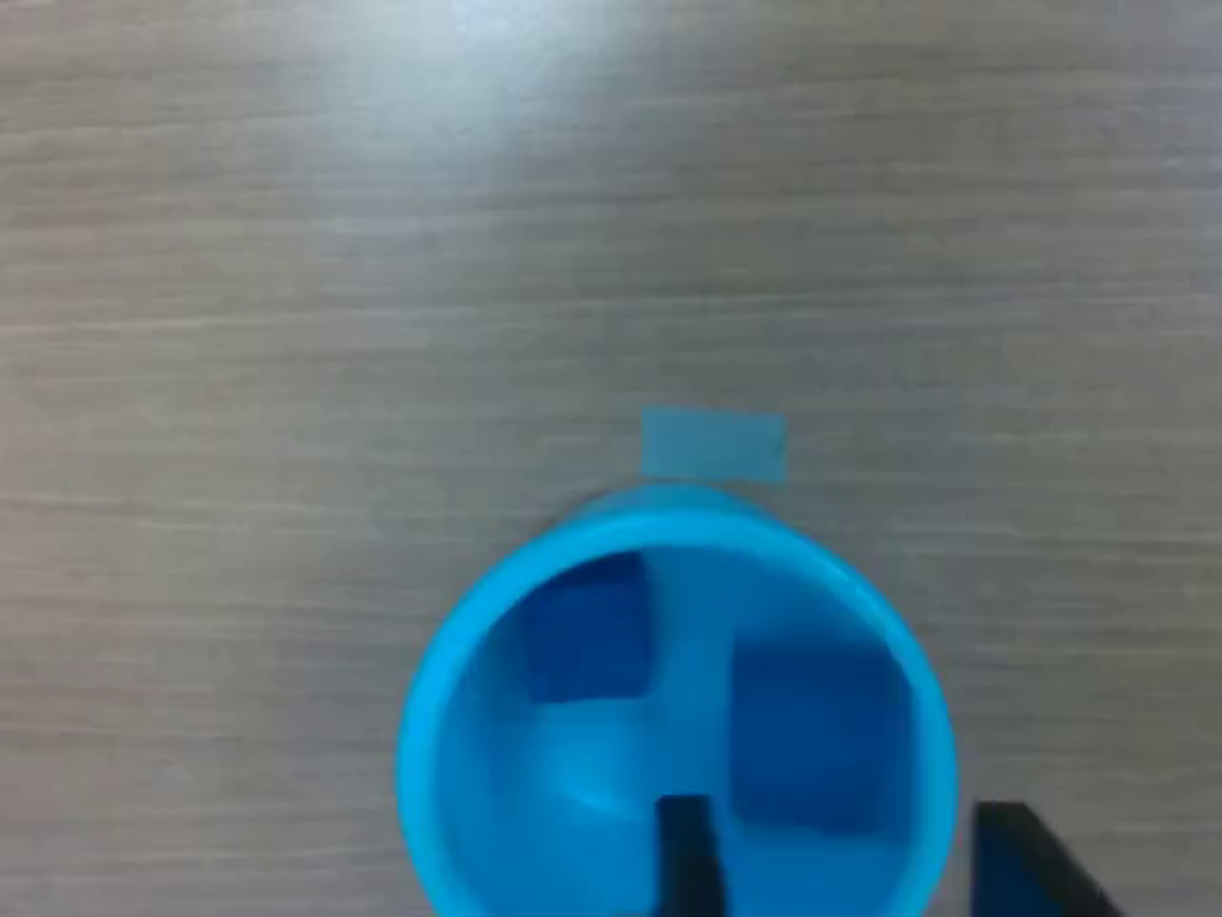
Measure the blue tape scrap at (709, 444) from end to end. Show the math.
Physical span ≈ 3.3 cm
Endpoints: (643, 442), (786, 447)
Apparent span = √((786 − 643)² + (447 − 442)²) = 143 px
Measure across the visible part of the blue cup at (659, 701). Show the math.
Physical span ≈ 9.5 cm
Endpoints: (409, 701), (942, 701)
Apparent span = 942 − 409 = 533 px
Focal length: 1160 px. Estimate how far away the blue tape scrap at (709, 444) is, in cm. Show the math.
Distance from the camera = focal length × physical span / apparent span = 1160 × 3.3 / 143 = 26.8 cm
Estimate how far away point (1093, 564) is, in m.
0.273
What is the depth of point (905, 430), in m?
0.270
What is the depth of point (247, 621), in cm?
28.5
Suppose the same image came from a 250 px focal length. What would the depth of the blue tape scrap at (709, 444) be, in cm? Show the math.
Distance from the camera = focal length × physical span / apparent span = 250 × 3.3 / 143 = 5.8 cm
